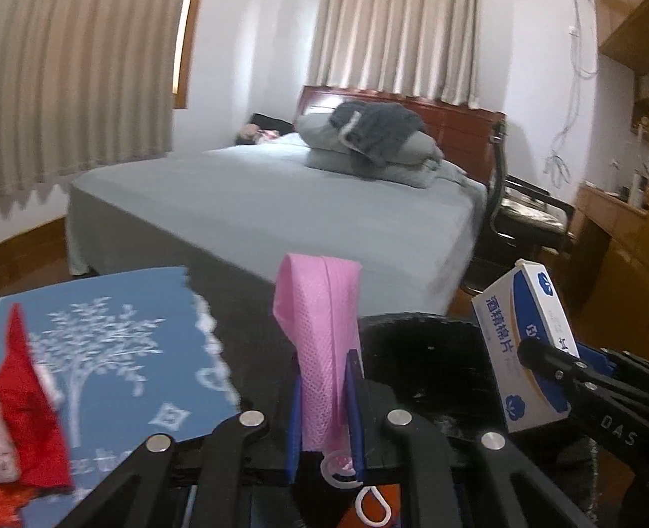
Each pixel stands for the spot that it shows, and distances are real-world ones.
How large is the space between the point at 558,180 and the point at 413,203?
151.0 cm

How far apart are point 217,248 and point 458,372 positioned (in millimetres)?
520

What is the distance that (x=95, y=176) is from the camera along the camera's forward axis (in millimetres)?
1080

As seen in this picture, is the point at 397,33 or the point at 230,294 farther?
the point at 397,33

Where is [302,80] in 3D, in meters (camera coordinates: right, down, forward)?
(-0.196, -1.667, 2.434)

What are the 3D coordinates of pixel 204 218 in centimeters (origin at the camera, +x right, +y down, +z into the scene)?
(-30.2, -11.8, 72.8)

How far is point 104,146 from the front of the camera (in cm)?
150.4

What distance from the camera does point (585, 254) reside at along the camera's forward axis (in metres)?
1.351

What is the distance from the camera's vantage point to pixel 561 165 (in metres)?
1.607

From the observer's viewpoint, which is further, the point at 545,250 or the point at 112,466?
the point at 545,250

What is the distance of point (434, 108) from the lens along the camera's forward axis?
6.319 feet

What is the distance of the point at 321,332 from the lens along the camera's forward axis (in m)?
0.105

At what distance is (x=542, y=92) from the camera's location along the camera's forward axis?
1500 mm

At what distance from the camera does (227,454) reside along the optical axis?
6.0cm

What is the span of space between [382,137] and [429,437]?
1360 mm

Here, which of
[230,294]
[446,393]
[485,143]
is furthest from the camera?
[485,143]

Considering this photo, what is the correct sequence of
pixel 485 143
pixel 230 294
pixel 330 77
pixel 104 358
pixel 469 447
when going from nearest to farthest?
pixel 469 447 → pixel 104 358 → pixel 230 294 → pixel 485 143 → pixel 330 77

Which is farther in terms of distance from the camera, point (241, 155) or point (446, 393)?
point (241, 155)

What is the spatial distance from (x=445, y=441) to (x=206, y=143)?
107.95 inches

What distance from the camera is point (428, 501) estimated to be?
0.152 ft

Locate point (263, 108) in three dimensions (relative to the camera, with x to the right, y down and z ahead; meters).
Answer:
(-0.597, -1.542, 2.720)

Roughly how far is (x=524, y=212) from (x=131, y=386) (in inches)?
62.66

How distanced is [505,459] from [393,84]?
2466 millimetres
